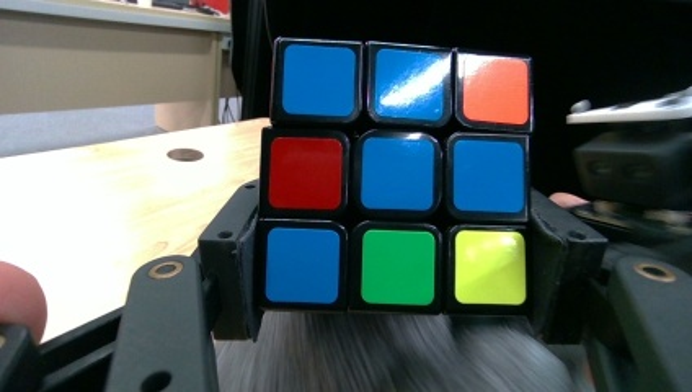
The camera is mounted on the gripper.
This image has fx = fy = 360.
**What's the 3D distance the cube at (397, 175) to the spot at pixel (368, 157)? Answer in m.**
0.008 m

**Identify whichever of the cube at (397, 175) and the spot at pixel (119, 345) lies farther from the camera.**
the cube at (397, 175)

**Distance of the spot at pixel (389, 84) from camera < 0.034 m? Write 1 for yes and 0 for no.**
0

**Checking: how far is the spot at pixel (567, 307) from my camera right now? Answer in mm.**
74 mm

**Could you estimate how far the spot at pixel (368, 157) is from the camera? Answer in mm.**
83 mm

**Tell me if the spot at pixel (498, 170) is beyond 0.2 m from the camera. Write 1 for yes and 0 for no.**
0

